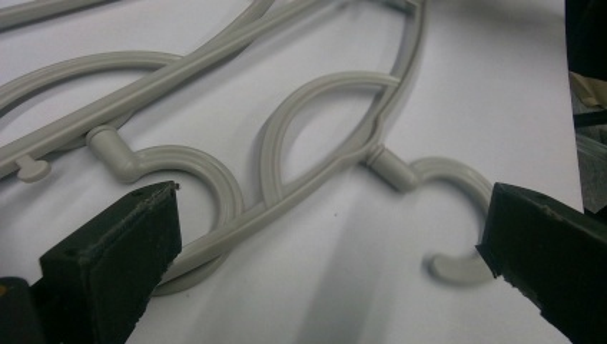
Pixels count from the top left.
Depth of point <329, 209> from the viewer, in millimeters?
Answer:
Looks like 156 mm.
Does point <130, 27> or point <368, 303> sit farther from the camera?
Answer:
I'd go with point <130, 27>.
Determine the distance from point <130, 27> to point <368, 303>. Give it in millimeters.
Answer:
They're about 214 mm apart.
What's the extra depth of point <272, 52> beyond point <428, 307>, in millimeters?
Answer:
Approximately 71 mm.
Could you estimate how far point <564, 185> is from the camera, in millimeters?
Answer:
It's 190 mm away.
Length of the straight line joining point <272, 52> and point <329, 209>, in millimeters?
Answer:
Around 119 mm, point to point.
